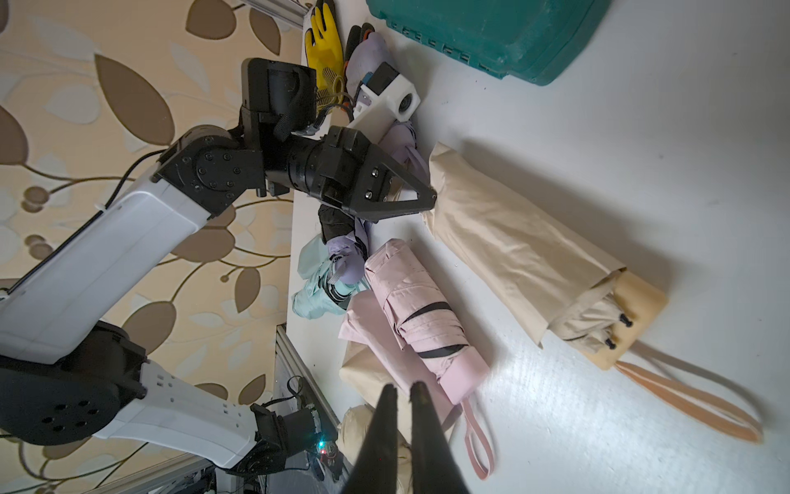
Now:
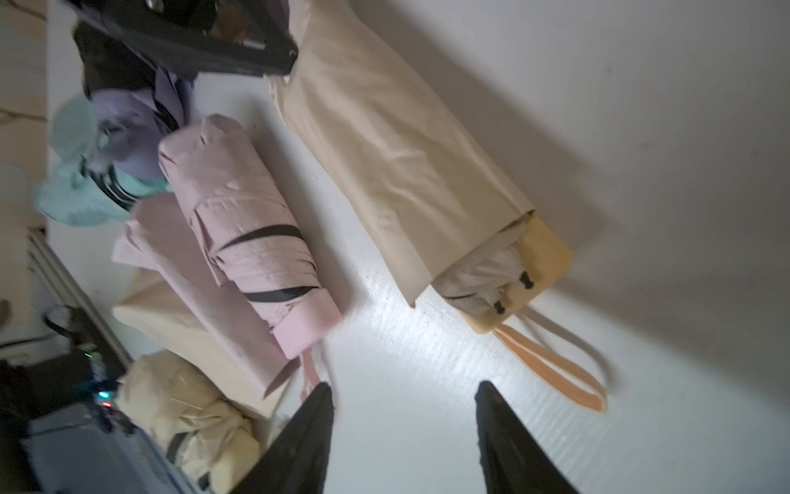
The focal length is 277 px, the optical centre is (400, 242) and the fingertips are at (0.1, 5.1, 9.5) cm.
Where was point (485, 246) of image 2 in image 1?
[583, 298]
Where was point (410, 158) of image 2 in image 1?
[519, 249]
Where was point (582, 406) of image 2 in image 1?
[737, 439]
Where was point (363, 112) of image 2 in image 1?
[485, 226]
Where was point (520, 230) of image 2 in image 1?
[611, 284]
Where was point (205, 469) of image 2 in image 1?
out of view
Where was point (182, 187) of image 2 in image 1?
[378, 286]
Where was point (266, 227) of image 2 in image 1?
[429, 304]
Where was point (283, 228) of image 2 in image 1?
[439, 304]
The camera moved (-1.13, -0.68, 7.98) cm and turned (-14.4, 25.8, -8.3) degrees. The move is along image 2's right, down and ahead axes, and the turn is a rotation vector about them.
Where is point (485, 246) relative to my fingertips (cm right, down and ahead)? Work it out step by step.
Same point in image 1: (583, 298)
Lens distortion: small
With the camera's turn undone = (583, 298) rotated by (14.4, -25.8, 8.3) degrees = (432, 237)
Parallax in x = 432 - 485 = -53 px
Pixels from centre = 432 - 400 = 32 px
Depth = (focal length × move right - pixels from centre × move ahead) / parallax = (277 × (-1.13) - 32 × 7.98) / (-53) = (-313.01 - 255.36) / (-53) = -568.37 / (-53) = 10.7 cm
Right of the camera = (x - centre x) × depth / focal length = (485 - 400) × 10.7 / 277 = 3.3 cm
Down from the camera = (y - centre y) × depth / focal length = (246 - 242) × 10.7 / 277 = 0.2 cm
Offset = (right, down, depth) - fingertips = (3.3, 0.2, 10.7) - (0.1, 5.1, 9.5) = (3.2, -4.9, 1.2) cm
Between the fingers? no
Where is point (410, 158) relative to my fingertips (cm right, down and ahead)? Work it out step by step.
Same point in image 1: (519, 249)
Lens distortion: small, but non-square pixels can throw off triangulation
Depth ≈ 11.6 cm
Right of the camera ≈ 0.4 cm
Down from the camera ≈ -3.3 cm
Offset = (right, down, depth) - fingertips = (0.4, -3.3, 11.6) - (0.1, 5.1, 9.5) = (0.3, -8.4, 2.1) cm
Between the fingers? no
